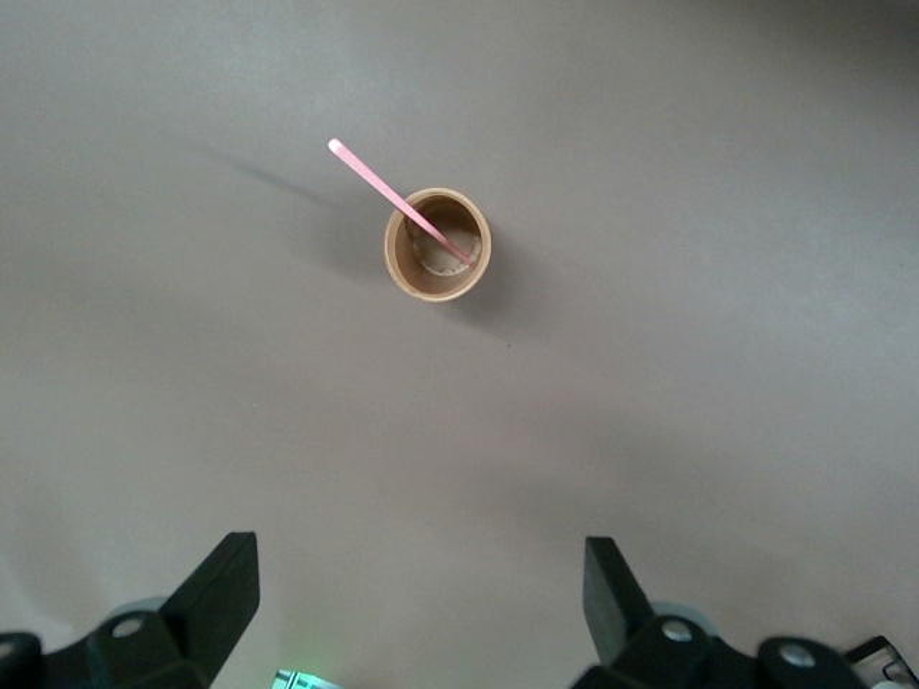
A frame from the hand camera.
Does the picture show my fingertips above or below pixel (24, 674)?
above
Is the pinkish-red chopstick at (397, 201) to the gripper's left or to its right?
left
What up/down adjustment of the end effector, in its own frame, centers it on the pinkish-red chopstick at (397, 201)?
up 13.7 cm
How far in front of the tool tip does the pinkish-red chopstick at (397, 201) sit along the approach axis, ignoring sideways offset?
around 26.2 cm
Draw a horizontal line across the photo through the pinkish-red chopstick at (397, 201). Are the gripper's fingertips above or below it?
below
